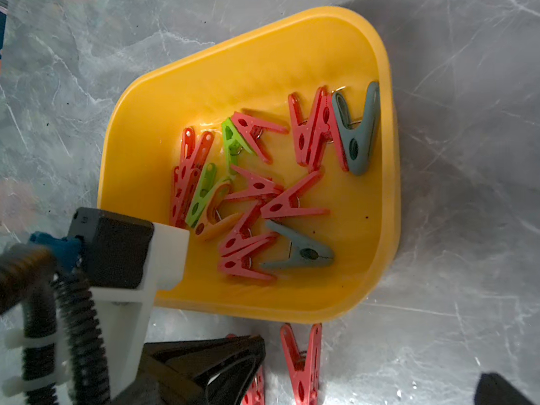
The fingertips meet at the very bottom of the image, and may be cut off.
| gripper move toward the shallow yellow plastic storage box at pixel <257, 65> | Left by 3.7 cm, up by 7.0 cm and forward by 18.6 cm |
| end effector lateral offset to the red A-shaped plastic clothespin at pixel <301, 368> | Left by 0.5 cm |
| end effector advance needed to reach the red A-shaped plastic clothespin at pixel <301, 368> | 9.0 cm |
